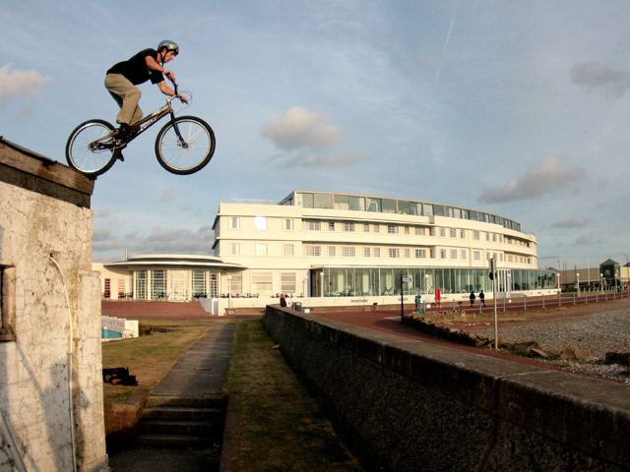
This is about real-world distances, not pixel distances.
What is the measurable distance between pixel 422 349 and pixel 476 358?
70 centimetres

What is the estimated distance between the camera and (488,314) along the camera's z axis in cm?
3866

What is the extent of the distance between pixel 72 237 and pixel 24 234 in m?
0.79

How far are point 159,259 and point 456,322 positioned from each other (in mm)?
34596

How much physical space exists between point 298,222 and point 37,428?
59.7 meters

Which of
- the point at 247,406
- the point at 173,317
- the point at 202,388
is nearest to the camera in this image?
the point at 247,406

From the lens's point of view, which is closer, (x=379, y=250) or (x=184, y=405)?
(x=184, y=405)

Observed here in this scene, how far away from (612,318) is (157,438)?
110 feet

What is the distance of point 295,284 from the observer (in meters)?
62.9

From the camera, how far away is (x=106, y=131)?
750 centimetres

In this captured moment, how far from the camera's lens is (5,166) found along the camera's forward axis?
4.73 meters

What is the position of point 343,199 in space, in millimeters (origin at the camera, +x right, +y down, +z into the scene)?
(3792, -4990, 69375)

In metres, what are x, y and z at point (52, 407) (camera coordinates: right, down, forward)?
(-2.65, 1.74, 5.19)

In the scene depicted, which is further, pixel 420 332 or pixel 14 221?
pixel 420 332

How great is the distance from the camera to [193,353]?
47.6 ft

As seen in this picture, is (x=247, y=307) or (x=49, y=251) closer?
(x=49, y=251)

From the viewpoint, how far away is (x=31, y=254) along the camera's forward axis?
16.6 ft

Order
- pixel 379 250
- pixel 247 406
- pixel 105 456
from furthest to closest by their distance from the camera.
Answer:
pixel 379 250, pixel 247 406, pixel 105 456

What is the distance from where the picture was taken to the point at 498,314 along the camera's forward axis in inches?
1496

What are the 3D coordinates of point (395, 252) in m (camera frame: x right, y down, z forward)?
(11.22, 2.27, 71.81)

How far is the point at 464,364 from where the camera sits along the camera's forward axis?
3639mm

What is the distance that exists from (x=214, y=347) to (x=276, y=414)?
9.31 meters

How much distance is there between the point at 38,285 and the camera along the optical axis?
203 inches
